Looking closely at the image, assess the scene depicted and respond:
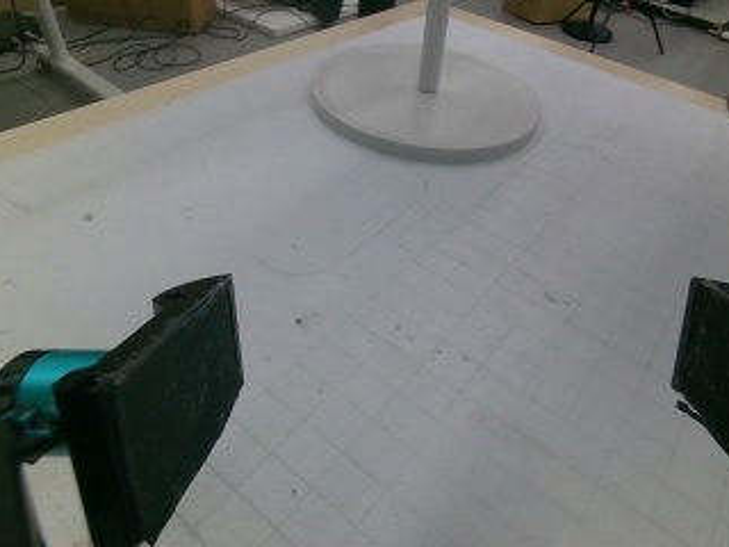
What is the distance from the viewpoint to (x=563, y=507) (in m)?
0.199

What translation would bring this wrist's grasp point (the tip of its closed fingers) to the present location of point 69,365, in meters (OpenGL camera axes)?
(-0.063, -0.007, 0.036)

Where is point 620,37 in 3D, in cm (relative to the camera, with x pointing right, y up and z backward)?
(142.8, 131.6, -261.7)

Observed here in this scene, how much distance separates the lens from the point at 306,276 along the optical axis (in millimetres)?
285

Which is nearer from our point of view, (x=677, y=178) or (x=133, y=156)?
(x=133, y=156)

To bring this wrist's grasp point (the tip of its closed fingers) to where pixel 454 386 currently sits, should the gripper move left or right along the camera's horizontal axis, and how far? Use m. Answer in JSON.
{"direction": "right", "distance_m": 0.024}

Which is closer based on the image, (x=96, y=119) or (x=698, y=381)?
(x=698, y=381)

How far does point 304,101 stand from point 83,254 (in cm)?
22.7

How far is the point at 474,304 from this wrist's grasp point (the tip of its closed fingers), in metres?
0.172

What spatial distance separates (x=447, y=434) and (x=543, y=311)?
100mm

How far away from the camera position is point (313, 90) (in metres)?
0.426

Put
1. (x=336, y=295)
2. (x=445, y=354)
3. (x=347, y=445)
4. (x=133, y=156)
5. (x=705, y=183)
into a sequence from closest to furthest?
(x=347, y=445)
(x=445, y=354)
(x=336, y=295)
(x=133, y=156)
(x=705, y=183)

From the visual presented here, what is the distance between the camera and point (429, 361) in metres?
0.248

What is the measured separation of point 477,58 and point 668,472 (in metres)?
0.429

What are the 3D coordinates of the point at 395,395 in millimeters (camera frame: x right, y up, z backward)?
(15, -58, -233)

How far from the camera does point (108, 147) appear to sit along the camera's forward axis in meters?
0.366

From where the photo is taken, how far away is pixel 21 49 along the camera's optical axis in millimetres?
1796

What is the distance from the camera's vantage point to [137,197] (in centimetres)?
32.8

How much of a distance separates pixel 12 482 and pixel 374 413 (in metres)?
0.181

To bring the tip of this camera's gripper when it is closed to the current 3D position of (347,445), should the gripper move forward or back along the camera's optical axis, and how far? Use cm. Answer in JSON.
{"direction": "forward", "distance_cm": 10.4}

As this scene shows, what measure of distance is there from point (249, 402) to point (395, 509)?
0.080 metres

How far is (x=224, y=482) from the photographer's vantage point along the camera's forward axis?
0.664ft

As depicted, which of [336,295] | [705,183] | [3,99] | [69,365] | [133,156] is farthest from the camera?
[3,99]

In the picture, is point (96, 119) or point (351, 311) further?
point (96, 119)

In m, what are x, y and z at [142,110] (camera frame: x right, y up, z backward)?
(-0.178, 0.132, -0.412)

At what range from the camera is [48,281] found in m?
0.274

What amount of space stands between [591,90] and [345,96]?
272 millimetres
